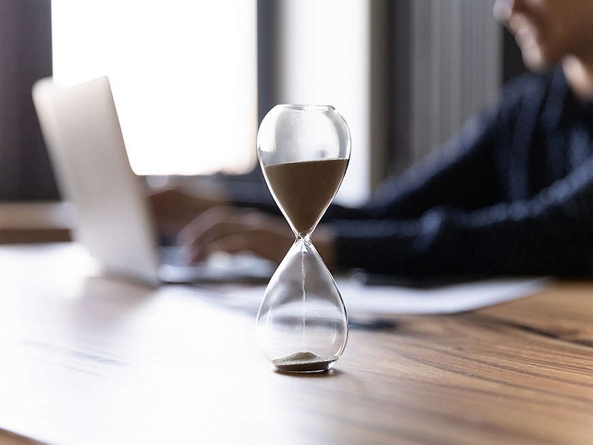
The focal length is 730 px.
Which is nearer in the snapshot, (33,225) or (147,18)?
(33,225)

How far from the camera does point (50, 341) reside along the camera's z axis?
575 mm

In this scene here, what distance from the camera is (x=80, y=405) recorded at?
1.27 feet

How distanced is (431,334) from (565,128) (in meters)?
1.01

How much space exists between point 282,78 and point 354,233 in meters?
2.23

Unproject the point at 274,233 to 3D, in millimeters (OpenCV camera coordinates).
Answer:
(-32, 15, 1070)

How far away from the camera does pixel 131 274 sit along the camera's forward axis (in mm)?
1010

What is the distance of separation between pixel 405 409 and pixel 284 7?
304 cm

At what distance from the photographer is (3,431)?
342 mm

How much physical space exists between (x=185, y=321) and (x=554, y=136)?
107 centimetres

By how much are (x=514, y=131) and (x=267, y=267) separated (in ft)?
2.68

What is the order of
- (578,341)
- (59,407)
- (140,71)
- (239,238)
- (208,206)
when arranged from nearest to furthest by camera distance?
(59,407) → (578,341) → (239,238) → (208,206) → (140,71)

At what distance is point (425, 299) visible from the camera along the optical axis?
794 millimetres

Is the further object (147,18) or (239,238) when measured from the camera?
(147,18)

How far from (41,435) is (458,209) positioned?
4.98ft

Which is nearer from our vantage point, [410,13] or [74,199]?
[74,199]

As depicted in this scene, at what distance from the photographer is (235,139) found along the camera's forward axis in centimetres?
306

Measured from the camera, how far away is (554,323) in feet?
2.10

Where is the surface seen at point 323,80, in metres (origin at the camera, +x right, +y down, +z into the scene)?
(0.12, -0.63, 3.22)

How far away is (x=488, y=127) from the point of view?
1.71 m

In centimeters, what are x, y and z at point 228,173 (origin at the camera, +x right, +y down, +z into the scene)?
(-28, -20, 304)

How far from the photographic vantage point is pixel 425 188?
5.73ft

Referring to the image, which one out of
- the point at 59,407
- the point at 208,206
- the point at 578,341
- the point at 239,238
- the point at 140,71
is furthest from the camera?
the point at 140,71
